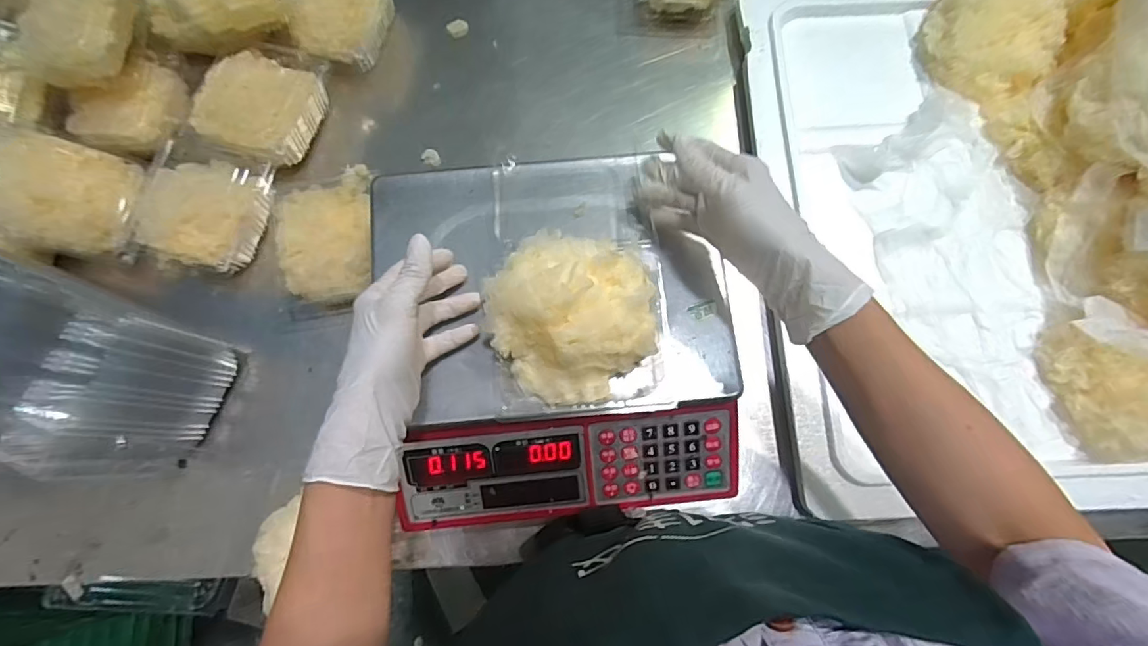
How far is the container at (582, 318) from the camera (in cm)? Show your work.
Edge pixels: (483, 309), (659, 309)
Real size ≈ 13.1 cm
Size in pixels = 659 - 483 = 176 px
Focal length ≈ 520 px
Depth = focal length · real size / size in pixels = 520 · 13.1 / 176 = 38.7 cm
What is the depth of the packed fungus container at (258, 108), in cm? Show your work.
Edge pixels: (200, 84), (318, 129)
Real size ≈ 13.4 cm
Size in pixels = √((318 - 200)² + (129 - 84)²) = 126 px
Depth = focal length · real size / size in pixels = 520 · 13.4 / 126 = 55.3 cm
